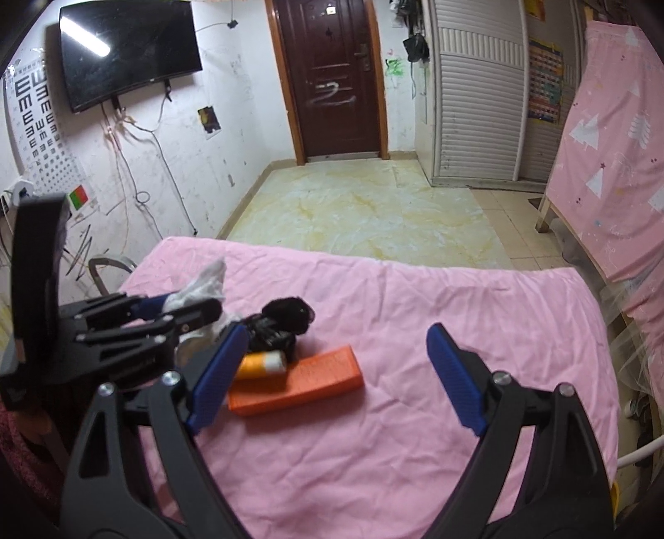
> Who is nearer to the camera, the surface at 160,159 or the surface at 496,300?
Should be the surface at 496,300.
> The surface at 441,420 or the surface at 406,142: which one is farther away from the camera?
The surface at 406,142 is the more distant one.
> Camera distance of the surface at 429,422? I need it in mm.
It's roughly 133 millimetres from the lens.
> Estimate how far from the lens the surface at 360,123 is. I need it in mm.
About 2108 millimetres.
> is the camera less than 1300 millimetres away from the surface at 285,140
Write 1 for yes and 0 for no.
0
